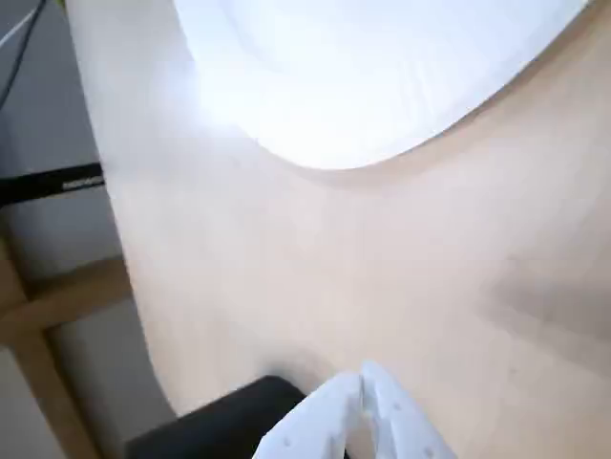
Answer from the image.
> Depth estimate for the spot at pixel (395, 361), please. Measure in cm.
Roughly 20.1 cm.
